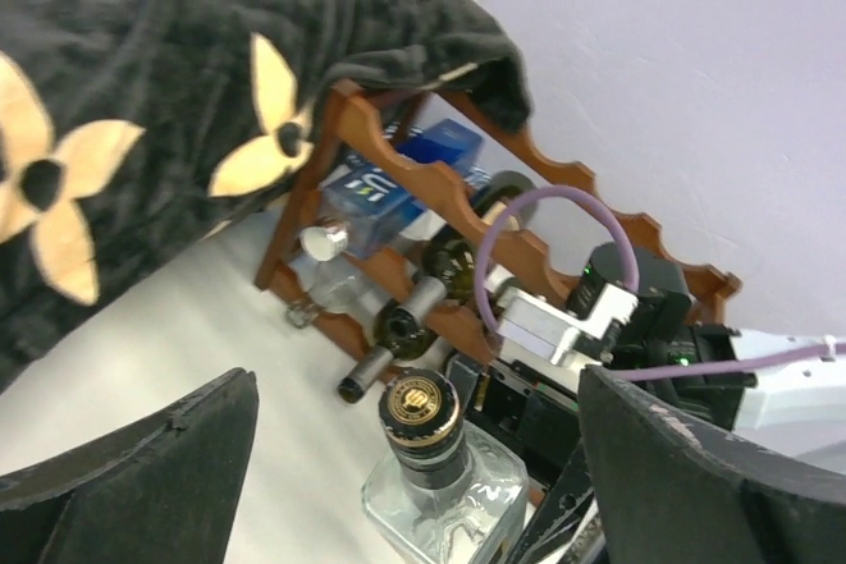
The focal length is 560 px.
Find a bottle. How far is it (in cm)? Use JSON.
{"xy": [447, 486], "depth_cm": 23.0}
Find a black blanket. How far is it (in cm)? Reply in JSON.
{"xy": [96, 124], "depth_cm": 37.4}
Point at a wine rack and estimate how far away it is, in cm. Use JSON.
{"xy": [431, 182], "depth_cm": 48.2}
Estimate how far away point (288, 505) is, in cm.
49.9
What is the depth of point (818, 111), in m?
0.664
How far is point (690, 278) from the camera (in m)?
0.638
